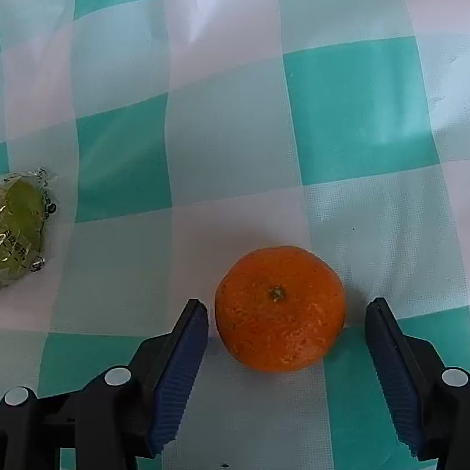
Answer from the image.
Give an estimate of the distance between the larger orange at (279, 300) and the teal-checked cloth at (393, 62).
10.6 cm.
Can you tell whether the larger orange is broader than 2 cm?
Yes.
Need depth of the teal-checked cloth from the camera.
13.6 cm.
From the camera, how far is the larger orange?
10.2 cm.
